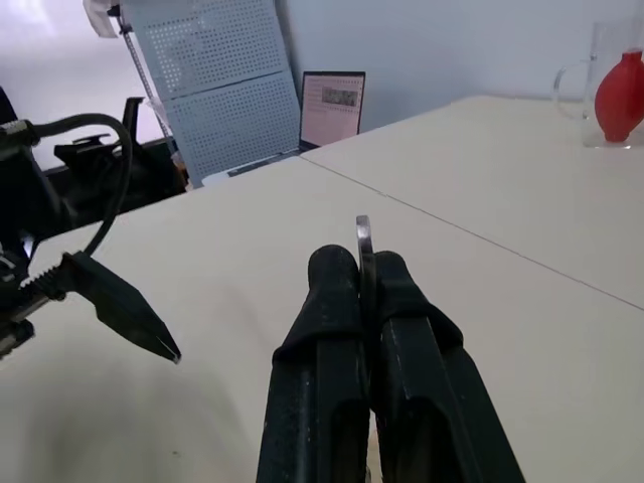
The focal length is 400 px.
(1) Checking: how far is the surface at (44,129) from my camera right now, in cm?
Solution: 18.3 centimetres
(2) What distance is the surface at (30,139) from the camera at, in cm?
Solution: 17.0 centimetres
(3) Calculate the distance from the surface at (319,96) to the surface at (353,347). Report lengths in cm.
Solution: 108.5 centimetres
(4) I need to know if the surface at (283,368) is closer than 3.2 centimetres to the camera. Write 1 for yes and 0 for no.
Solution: 0
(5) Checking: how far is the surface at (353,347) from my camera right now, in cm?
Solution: 6.2 centimetres
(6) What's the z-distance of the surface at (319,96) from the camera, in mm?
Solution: 1066 millimetres
